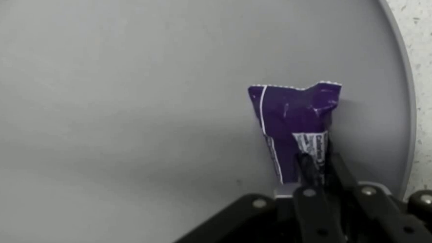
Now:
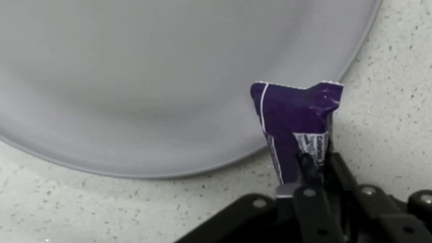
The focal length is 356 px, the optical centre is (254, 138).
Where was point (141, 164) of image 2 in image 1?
out of view
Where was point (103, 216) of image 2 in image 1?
out of view
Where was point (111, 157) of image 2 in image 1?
out of view
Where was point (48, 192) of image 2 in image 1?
out of view
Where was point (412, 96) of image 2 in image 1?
out of view
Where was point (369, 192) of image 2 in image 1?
on the gripper
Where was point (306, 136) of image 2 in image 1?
moved
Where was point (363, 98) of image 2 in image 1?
hidden
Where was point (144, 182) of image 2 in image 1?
out of view
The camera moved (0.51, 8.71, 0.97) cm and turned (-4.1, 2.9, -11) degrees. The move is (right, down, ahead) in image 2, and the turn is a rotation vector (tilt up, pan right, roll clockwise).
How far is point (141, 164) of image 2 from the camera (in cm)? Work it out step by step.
Match in image 1: out of view, so can't triangulate
Depth ≈ 22.0 cm
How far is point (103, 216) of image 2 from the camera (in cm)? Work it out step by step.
Match in image 1: out of view, so can't triangulate
Depth ≈ 24.6 cm
